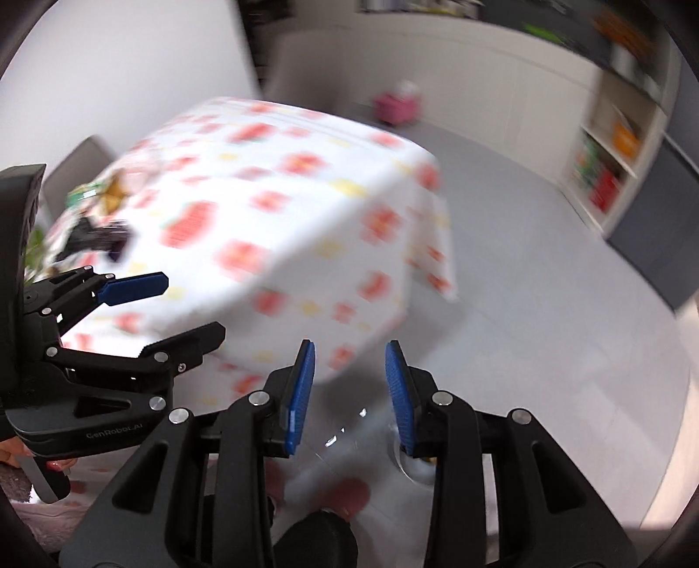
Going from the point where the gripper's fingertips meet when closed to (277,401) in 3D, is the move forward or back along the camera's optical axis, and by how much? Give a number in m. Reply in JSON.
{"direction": "back", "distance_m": 0.049}

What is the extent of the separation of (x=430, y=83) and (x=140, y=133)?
181.0 centimetres

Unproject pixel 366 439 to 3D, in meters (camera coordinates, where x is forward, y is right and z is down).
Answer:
(0.747, 0.057, 0.500)

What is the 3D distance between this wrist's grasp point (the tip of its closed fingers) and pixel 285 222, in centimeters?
16.2

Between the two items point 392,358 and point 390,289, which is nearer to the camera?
point 392,358

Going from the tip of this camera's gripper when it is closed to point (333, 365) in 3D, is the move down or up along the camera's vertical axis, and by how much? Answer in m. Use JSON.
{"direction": "down", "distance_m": 0.103}

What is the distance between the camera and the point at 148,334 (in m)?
0.194

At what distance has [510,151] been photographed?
1397 millimetres

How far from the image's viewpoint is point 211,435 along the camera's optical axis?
0.206ft

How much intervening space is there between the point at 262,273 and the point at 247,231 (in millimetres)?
54

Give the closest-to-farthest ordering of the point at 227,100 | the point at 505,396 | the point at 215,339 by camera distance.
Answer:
the point at 215,339
the point at 227,100
the point at 505,396

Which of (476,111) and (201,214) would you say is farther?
(476,111)

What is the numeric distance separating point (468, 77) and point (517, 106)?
360 millimetres

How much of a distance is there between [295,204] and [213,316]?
13.4 centimetres

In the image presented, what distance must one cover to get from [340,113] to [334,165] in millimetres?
739

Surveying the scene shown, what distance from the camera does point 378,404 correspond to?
0.804 m

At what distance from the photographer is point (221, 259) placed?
231 millimetres

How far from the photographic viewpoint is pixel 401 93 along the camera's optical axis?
5.027ft

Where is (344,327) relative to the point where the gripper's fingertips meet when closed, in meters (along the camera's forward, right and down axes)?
(0.258, -0.007, 0.030)

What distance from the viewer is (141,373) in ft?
0.282

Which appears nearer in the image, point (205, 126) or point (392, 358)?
point (392, 358)

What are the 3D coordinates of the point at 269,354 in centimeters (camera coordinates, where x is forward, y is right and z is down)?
(29.4, -9.1, 8.4)

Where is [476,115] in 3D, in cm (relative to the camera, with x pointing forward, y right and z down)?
(139.3, 85.6, -110.9)

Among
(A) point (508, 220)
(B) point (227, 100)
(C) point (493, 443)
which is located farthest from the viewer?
(A) point (508, 220)

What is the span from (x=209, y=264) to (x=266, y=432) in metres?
0.204

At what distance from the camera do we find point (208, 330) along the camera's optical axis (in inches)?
5.14

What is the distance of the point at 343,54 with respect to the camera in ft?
2.531
